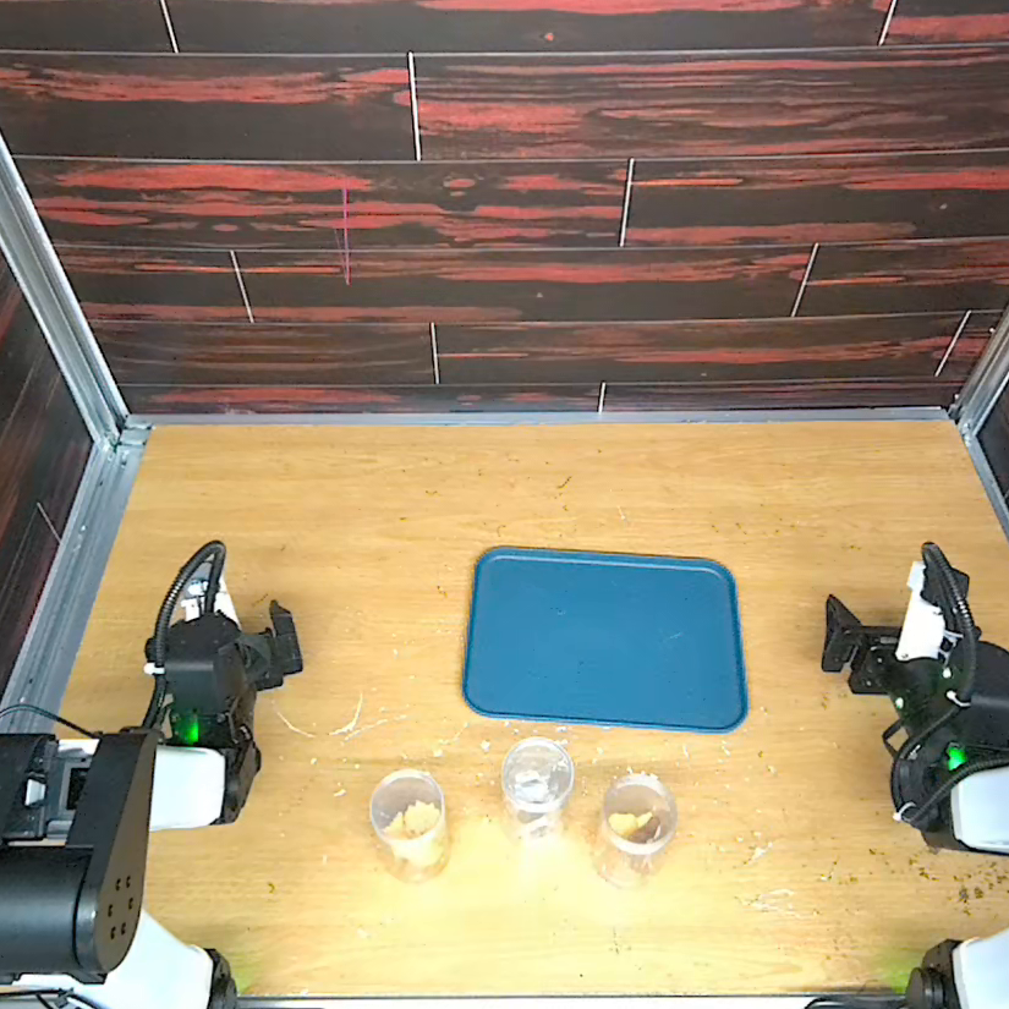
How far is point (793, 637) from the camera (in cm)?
100.8
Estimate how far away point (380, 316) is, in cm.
112.0
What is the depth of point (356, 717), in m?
0.95
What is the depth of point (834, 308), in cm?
111.0
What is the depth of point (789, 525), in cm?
110.6
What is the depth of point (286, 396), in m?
1.22
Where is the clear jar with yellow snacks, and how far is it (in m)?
(407, 805), 0.817 m
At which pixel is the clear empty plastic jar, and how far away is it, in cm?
(538, 771), 86.6 cm
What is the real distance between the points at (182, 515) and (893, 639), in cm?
82.3
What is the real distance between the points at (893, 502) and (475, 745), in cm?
61.9
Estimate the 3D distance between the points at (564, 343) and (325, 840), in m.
0.65
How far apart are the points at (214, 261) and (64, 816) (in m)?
0.71
